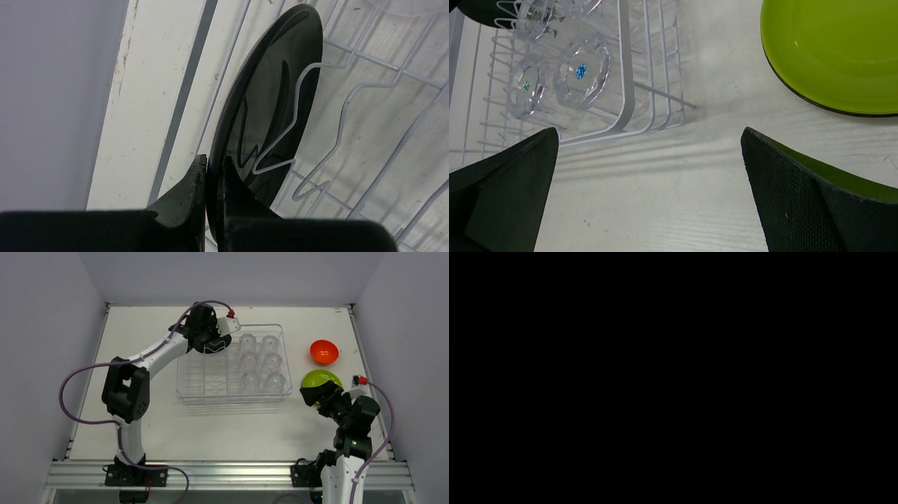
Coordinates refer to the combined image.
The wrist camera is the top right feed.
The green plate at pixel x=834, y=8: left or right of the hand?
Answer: Going by the photo, right.
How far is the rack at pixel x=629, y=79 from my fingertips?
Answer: 2.5 in from the fingertips.
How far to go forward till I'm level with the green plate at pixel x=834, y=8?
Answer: 4.2 in along the approach axis.
